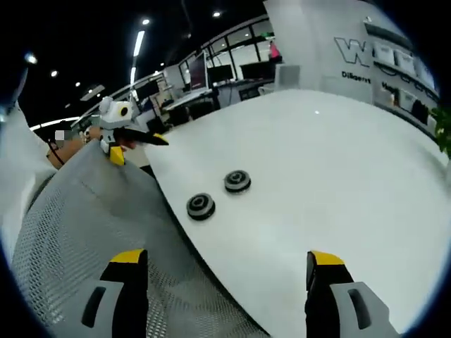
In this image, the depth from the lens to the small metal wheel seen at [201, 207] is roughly 20.5 cm.
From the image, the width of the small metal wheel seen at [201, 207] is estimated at 4.1 cm.
